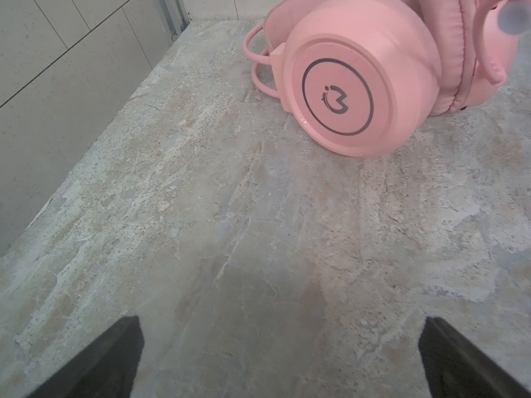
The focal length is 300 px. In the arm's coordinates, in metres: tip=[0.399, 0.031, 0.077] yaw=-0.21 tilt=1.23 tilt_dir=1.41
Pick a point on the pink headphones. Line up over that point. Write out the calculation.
Pink headphones: at (356, 82)
Going straight down, the gripper lands at: (296, 379)
Offset right in the image ≈ 0.047 m
Offset up in the image ≈ 0.121 m
Image right, in the arm's axes = (cos(yaw), sin(yaw)) = (cos(-0.21), sin(-0.21)) = (0.978, -0.208)
Image up, in the arm's axes = (-sin(yaw), cos(yaw)) = (0.208, 0.978)
Move = offset right * image right + offset up * image up = 0.047 * (0.978, -0.208) + 0.121 * (0.208, 0.978) = (0.071, 0.109) m
Goal = tip + move = (0.399, 0.031) + (0.071, 0.109) = (0.470, 0.140) m
Length of the move = sqrt(0.071^2 + 0.109^2) = 0.130 m
Already lined up (within 0.02 m)? 0.130 >= 0.02, so no
